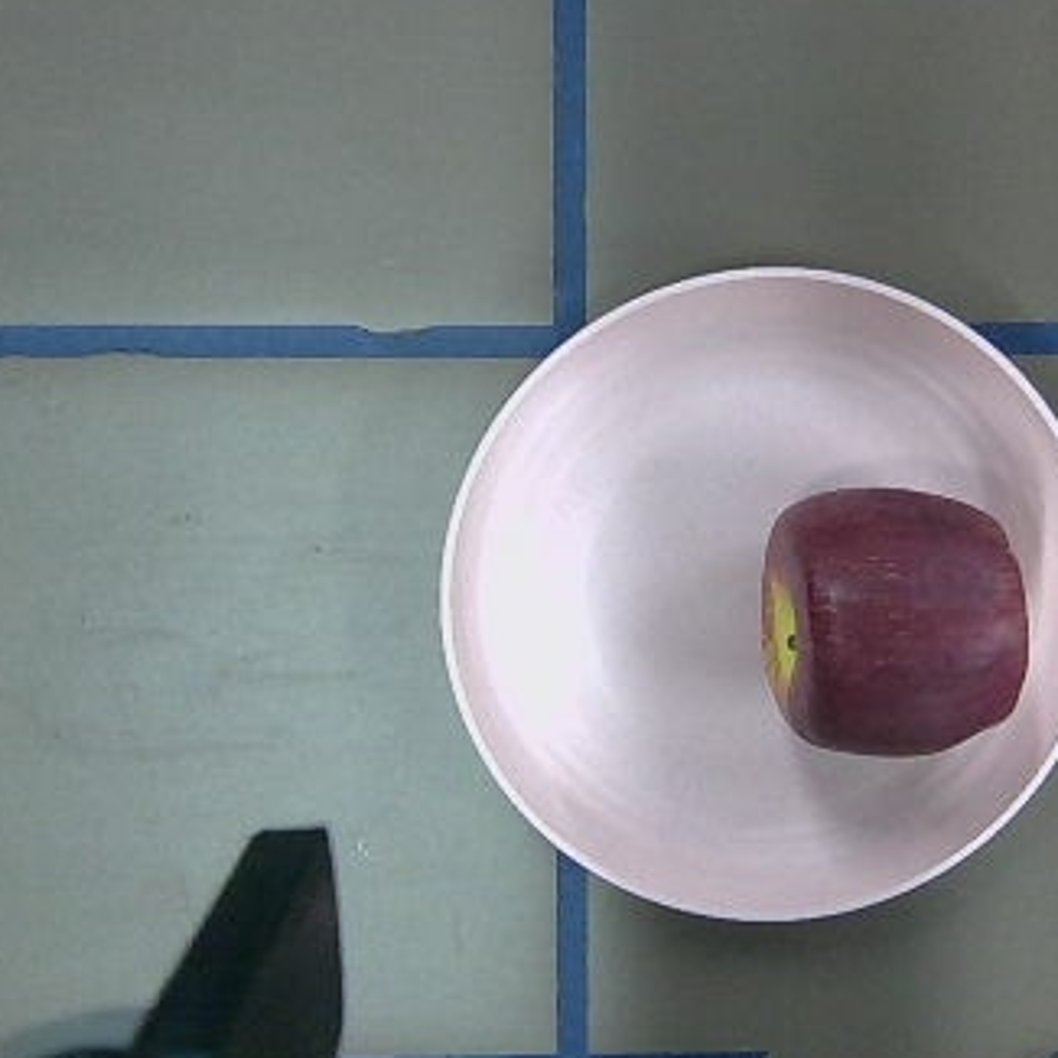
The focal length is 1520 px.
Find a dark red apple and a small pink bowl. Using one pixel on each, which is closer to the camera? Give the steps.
Dark red apple: at (896, 620), depth ≈ 39.4 cm
Small pink bowl: at (629, 486), depth ≈ 46.0 cm
Depths: 39.4 < 46.0
Answer: dark red apple
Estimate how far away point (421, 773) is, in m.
0.477
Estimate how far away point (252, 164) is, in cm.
44.8
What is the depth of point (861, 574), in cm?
39.8
